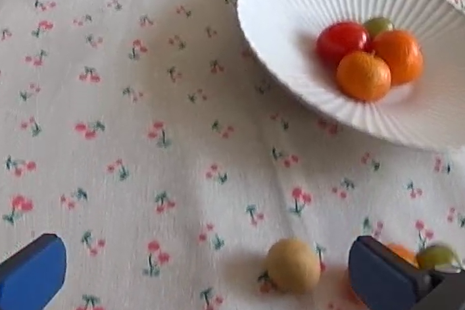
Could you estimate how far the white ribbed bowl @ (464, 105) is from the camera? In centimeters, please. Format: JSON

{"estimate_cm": 31.7}

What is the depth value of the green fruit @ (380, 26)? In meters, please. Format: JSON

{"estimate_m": 0.357}

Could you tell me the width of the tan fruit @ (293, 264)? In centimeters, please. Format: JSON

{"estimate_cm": 2.9}

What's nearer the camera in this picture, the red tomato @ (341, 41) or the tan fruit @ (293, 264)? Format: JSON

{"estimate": "tan fruit"}

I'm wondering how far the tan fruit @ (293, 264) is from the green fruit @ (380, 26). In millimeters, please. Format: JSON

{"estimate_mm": 217}

